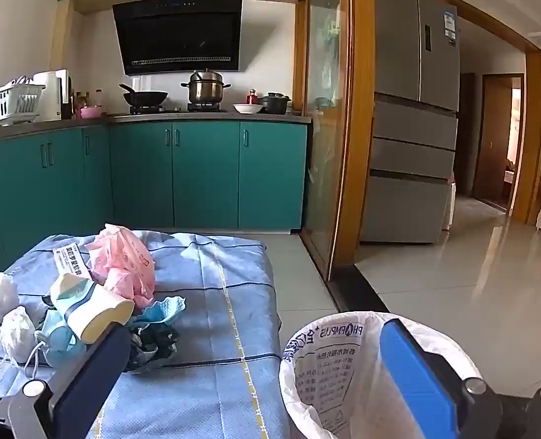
depth at the whole lined bin near column 359, row 411:
45.6 cm
camera depth of point column 335, row 191:
143.6 cm
depth reading for point column 335, row 208:
140.8 cm
range point column 448, row 164 to the whole lined bin near column 359, row 411:
191.8 cm
point column 115, row 175 distance from viewpoint:
180.7 cm
